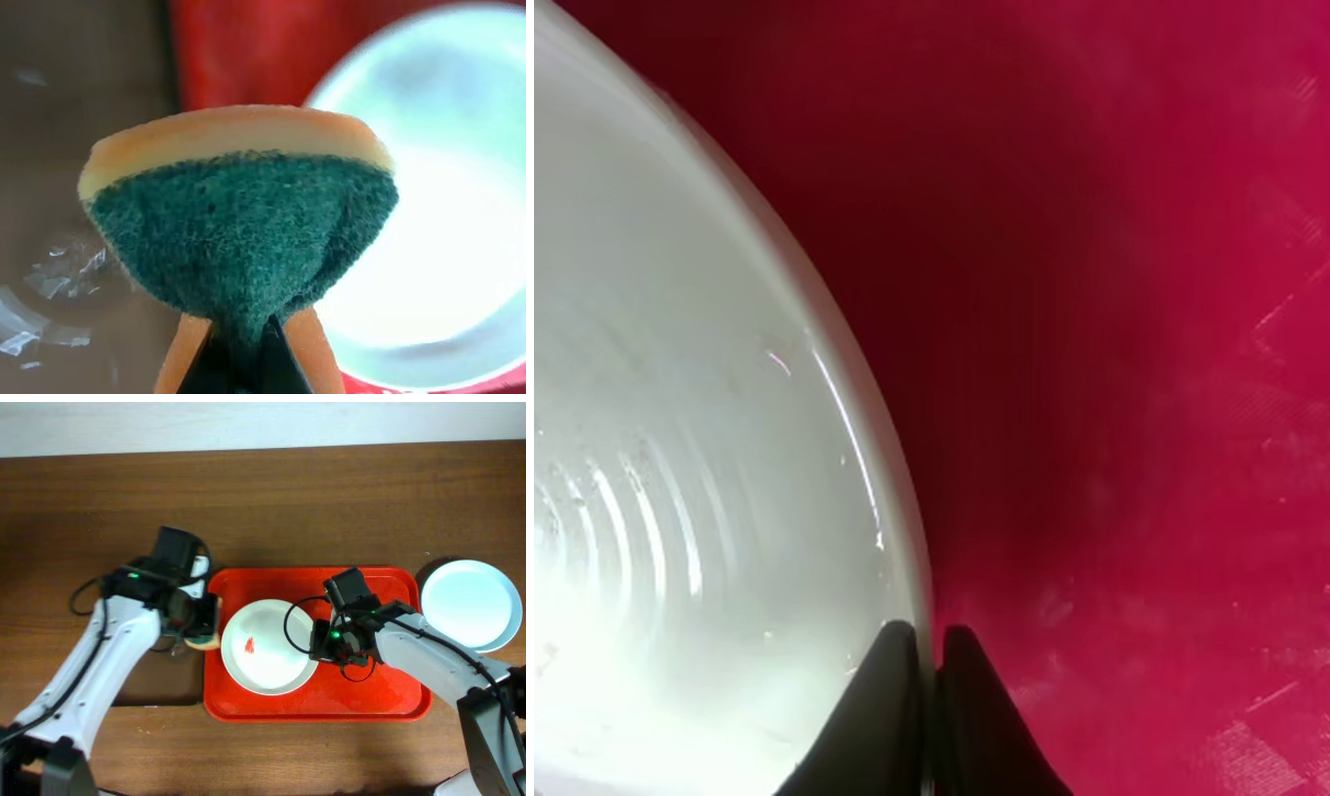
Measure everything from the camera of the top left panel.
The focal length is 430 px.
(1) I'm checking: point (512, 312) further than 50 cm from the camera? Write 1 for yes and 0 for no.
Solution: 0
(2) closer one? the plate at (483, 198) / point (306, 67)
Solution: point (306, 67)
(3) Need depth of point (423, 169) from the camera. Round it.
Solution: 21 cm
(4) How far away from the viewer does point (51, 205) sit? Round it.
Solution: 18 cm
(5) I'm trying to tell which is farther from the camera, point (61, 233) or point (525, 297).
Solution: point (525, 297)
